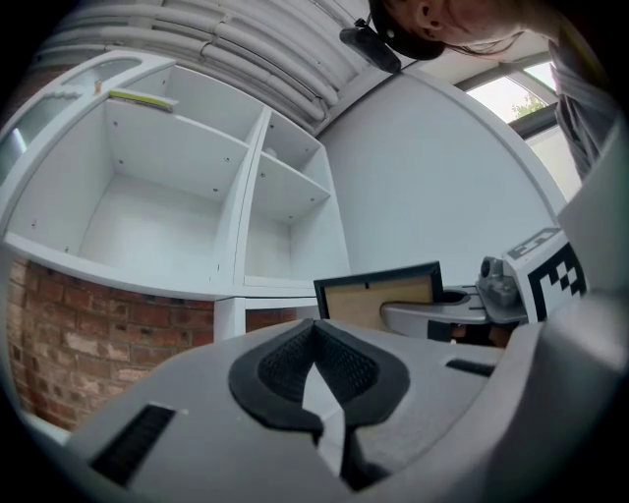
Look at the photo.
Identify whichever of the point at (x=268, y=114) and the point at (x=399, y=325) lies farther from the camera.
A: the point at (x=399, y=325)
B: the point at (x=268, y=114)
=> B
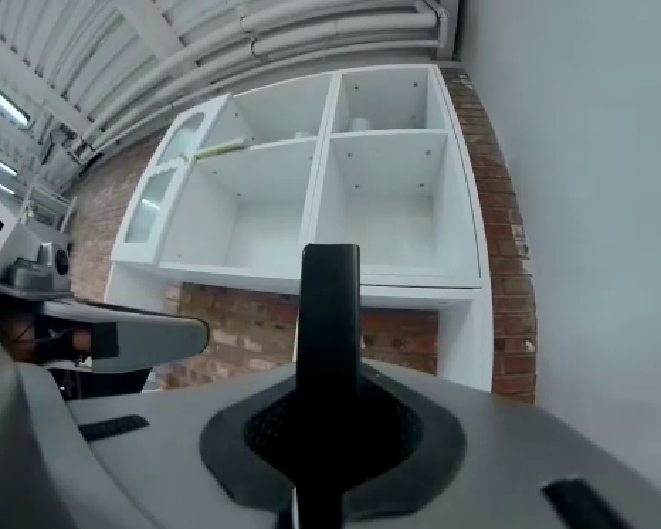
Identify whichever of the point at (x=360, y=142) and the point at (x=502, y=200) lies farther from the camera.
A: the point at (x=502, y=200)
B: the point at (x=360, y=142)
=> A
